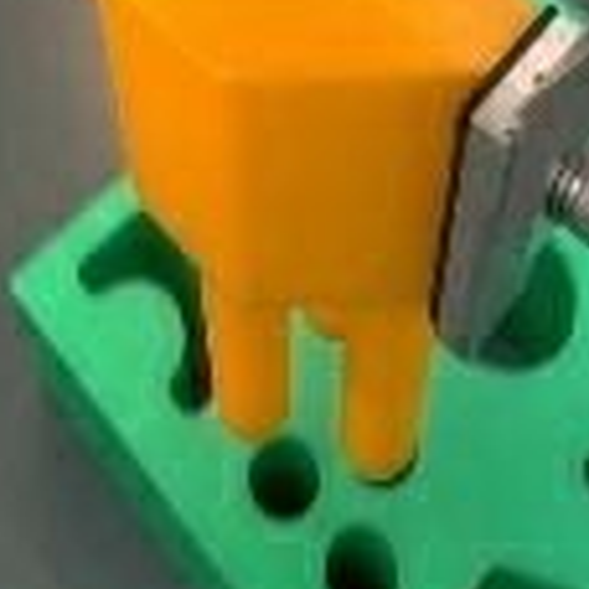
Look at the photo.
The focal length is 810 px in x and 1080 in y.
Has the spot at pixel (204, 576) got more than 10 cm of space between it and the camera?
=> yes
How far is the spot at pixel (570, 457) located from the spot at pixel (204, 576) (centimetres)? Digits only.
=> 12
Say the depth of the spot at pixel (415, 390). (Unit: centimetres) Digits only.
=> 17
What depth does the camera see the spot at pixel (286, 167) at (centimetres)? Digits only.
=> 12
